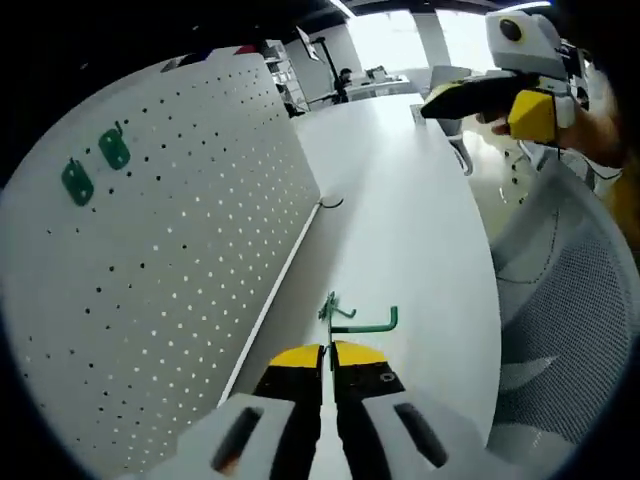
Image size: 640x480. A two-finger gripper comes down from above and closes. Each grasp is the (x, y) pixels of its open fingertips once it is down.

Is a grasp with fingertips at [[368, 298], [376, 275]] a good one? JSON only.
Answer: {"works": false, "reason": "misses"}

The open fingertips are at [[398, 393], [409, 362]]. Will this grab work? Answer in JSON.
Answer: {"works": false, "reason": "misses"}

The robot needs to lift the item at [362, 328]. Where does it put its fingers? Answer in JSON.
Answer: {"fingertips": [[365, 358], [370, 322]]}

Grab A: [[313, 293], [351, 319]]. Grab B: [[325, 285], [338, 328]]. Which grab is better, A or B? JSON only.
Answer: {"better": "A", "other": "slips"}

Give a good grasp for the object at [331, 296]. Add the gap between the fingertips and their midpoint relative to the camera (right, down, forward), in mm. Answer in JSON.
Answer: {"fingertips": [[323, 312], [340, 299]], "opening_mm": 30, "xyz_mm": [13, 87, 292]}

